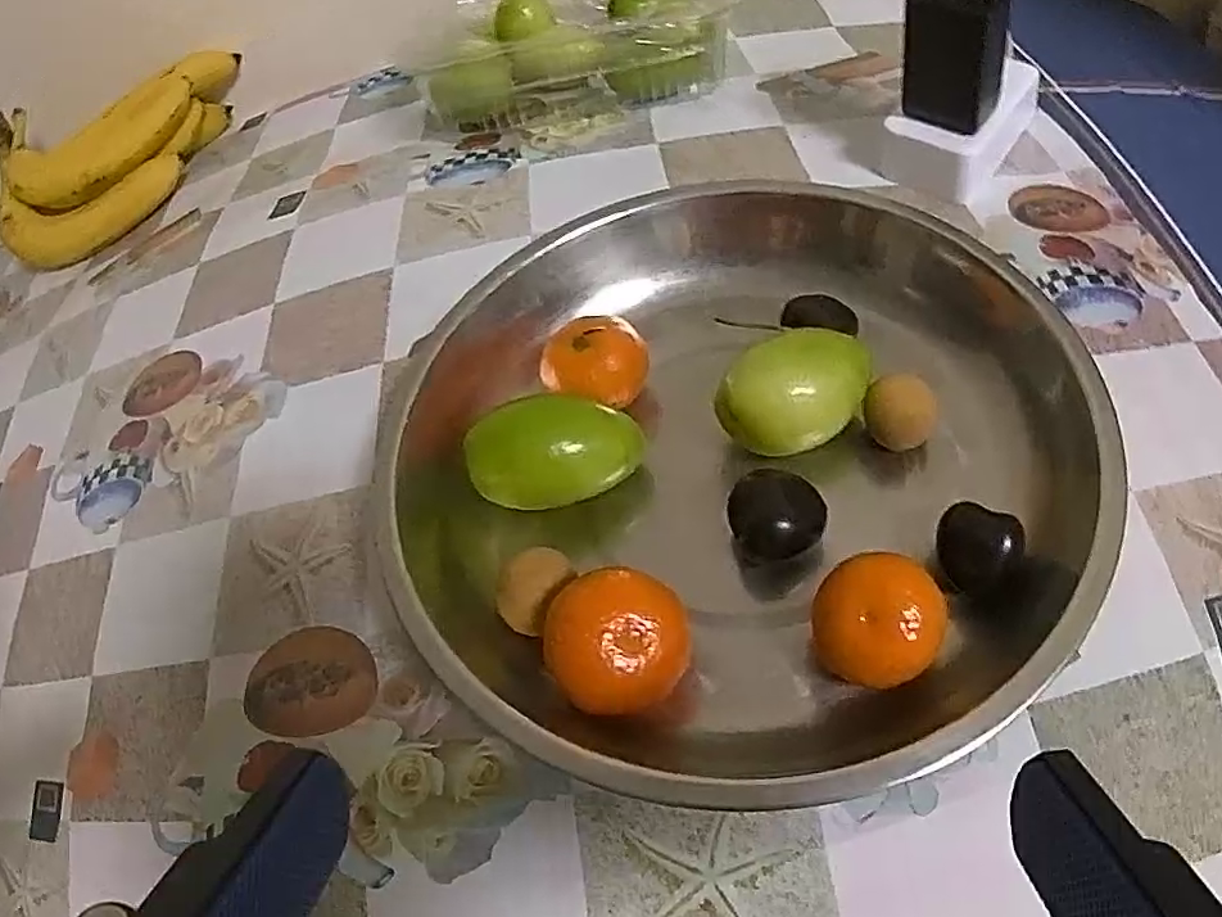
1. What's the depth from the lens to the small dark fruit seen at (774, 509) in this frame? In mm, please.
226 millimeters.
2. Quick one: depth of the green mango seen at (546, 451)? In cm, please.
24.1 centimeters.
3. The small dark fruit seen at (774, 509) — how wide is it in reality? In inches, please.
1.1 inches.
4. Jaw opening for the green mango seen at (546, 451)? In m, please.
0.036 meters.
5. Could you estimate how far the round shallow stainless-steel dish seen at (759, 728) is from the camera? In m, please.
0.217 meters.
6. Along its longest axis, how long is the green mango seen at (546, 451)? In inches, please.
2.2 inches.
